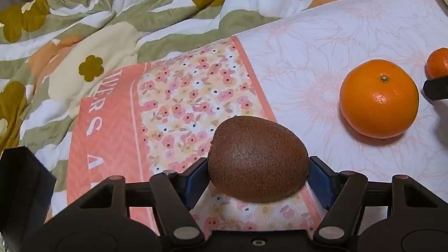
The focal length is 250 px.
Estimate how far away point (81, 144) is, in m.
0.181
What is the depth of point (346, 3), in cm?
25.4
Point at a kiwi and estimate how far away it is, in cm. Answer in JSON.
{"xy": [259, 161], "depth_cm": 13.4}
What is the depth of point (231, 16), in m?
0.457
